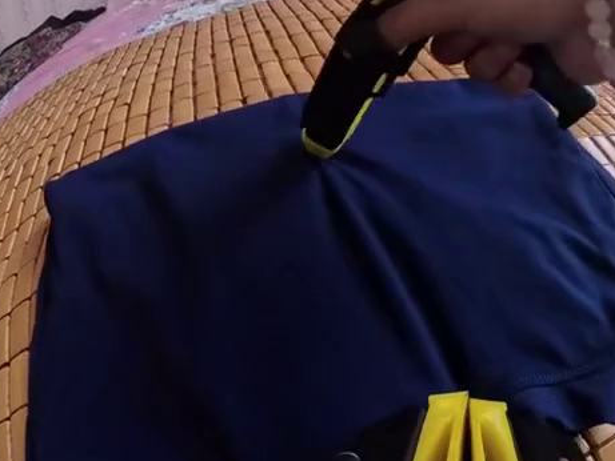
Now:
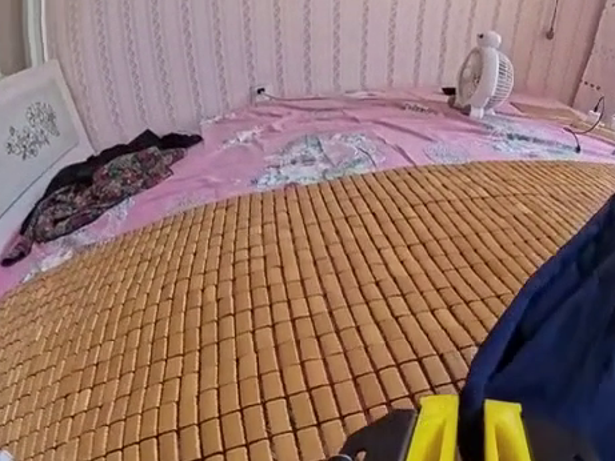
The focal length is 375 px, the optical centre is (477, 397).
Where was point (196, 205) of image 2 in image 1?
[71, 70]
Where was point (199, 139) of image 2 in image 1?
[102, 10]
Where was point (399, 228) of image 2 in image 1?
[297, 42]
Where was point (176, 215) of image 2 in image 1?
[49, 86]
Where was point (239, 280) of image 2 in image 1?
[80, 132]
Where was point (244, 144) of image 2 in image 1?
[147, 1]
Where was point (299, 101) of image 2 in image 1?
out of view
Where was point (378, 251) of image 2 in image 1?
[260, 66]
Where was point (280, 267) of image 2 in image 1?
[131, 105]
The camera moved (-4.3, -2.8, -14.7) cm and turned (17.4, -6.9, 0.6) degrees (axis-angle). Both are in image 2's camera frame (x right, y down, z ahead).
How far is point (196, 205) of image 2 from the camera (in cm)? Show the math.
Match in image 1: (71, 70)
Lens distortion: too large to triangulate
Depth: about 57.8 cm
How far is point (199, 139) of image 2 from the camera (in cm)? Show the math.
Match in image 1: (102, 10)
Lens distortion: too large to triangulate
Depth: about 85.5 cm
